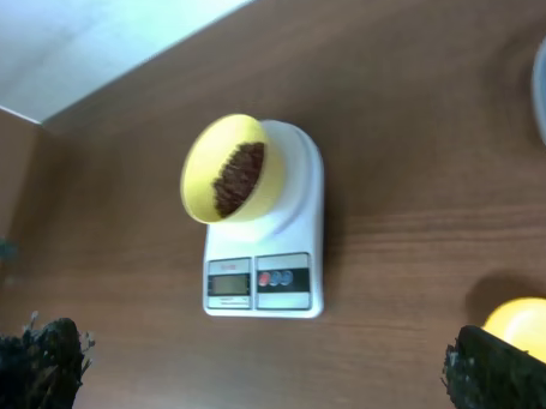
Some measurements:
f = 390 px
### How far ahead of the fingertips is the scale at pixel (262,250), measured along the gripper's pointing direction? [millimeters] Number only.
285

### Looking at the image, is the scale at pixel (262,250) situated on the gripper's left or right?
left

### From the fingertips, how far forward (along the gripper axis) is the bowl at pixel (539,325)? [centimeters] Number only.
12.4

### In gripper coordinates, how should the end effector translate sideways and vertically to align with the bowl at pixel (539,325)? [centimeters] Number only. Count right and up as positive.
(+17.4, -10.7)

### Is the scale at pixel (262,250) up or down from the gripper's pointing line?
down

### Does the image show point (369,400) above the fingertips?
no

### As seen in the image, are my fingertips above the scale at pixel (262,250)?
no

